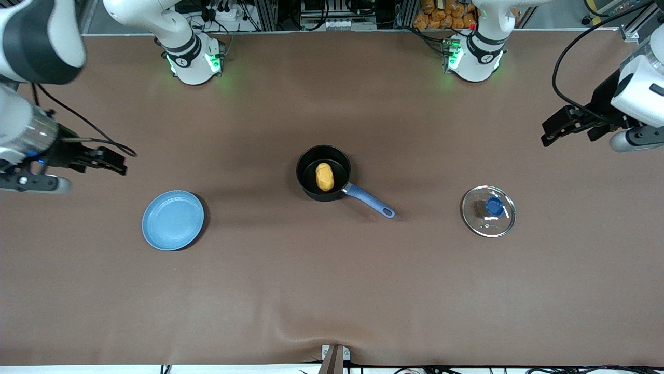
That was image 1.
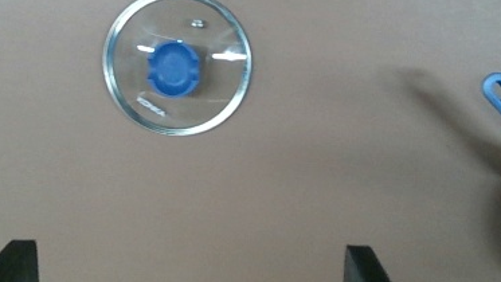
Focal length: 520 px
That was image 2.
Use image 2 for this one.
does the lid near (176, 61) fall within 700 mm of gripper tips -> Yes.
